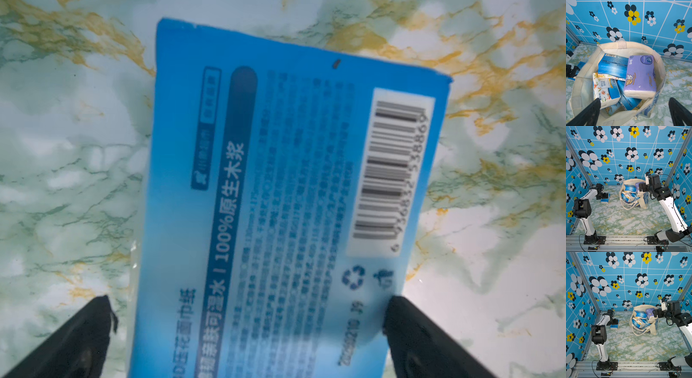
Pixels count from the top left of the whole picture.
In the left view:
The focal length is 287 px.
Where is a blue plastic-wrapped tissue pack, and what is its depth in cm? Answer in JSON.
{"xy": [285, 197], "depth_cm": 8.0}
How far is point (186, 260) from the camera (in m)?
0.080
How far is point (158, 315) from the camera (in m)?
0.082
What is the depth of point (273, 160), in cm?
7.8
